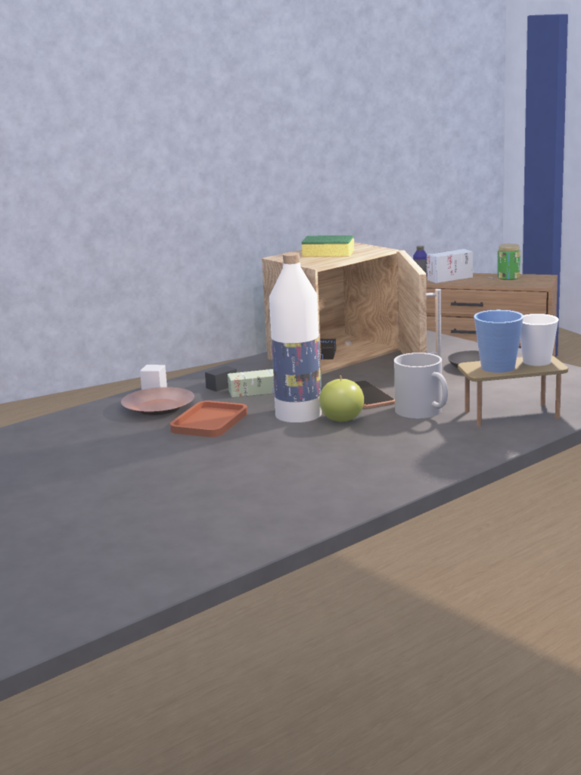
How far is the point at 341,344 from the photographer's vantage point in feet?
8.415

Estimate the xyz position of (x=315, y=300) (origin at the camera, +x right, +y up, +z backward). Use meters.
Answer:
(0.045, 0.159, -2.065)

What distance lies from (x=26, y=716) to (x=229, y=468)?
110.4 cm

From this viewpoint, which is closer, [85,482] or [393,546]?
[85,482]

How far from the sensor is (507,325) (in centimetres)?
199.5

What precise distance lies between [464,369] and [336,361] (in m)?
0.444

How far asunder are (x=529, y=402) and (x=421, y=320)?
0.273m

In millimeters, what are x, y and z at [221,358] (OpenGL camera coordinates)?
(-324, 136, -5272)

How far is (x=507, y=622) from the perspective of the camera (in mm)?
2954

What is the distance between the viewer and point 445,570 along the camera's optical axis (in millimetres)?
3241

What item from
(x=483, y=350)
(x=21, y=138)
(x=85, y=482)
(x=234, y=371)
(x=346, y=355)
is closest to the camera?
(x=85, y=482)

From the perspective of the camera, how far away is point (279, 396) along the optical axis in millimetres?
2113

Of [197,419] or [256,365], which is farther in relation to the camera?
[256,365]

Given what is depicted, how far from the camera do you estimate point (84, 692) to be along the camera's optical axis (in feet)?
8.988

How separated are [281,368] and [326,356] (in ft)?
1.257

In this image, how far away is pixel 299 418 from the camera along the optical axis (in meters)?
2.110

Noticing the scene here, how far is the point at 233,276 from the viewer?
17.023ft
